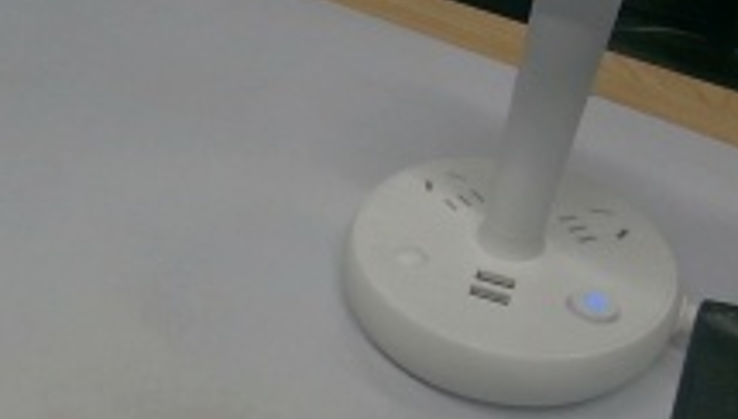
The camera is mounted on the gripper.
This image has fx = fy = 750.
pixel of the small blue-lit button - (x=588, y=303)
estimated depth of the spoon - No spoon in view
